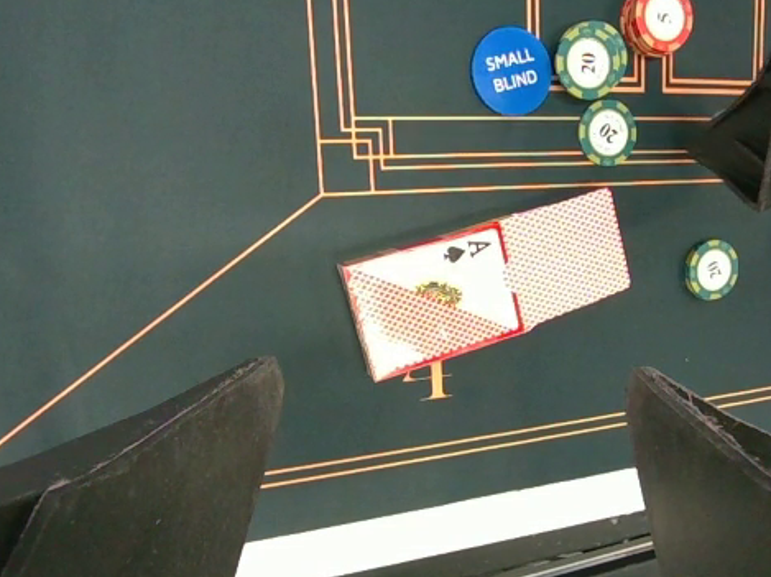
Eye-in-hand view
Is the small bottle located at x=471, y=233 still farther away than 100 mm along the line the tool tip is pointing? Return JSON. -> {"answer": null}
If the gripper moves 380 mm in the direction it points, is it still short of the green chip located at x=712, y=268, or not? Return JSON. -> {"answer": false}
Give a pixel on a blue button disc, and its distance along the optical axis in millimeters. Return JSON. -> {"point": [513, 69], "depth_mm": 365}
